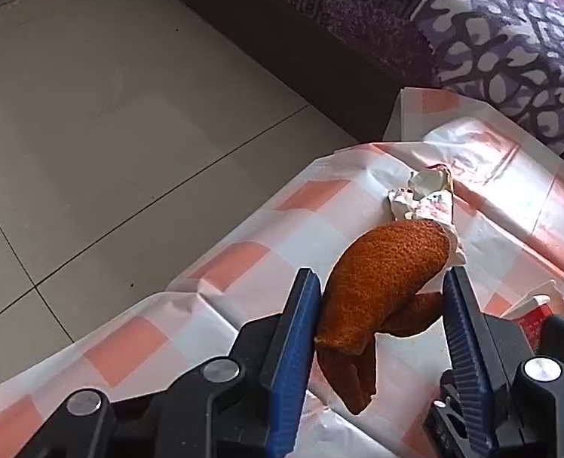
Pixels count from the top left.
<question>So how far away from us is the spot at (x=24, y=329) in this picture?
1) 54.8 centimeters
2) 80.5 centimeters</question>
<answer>1</answer>
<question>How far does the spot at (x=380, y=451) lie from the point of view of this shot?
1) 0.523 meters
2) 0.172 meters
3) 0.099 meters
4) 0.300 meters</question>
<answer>4</answer>
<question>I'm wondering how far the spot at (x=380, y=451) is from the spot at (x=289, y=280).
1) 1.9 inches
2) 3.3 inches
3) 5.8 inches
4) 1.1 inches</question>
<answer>3</answer>
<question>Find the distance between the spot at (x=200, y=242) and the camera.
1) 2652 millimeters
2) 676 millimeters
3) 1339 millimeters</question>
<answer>2</answer>
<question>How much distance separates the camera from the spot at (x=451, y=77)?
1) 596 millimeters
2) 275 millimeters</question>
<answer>1</answer>
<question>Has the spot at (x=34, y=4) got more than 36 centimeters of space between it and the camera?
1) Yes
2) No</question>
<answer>1</answer>
